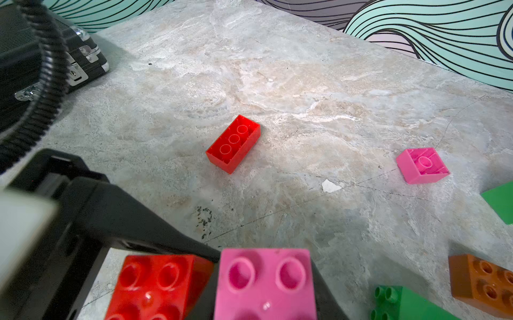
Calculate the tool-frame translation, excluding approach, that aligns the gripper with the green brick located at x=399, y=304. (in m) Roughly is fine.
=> Right 0.09 meters and down 0.05 meters.
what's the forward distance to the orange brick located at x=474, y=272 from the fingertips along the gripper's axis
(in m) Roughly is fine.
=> 0.03 meters.
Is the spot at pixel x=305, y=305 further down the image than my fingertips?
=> Yes.
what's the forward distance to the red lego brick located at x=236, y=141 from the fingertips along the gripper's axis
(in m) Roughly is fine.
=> 0.13 meters.
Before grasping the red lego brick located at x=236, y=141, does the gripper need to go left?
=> Yes.
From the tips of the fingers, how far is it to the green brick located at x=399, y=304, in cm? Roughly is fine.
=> 11 centimeters.
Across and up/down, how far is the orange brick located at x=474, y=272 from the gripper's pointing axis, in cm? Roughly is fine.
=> Right 17 centimeters and down 5 centimeters.
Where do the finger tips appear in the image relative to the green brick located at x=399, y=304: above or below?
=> Above.
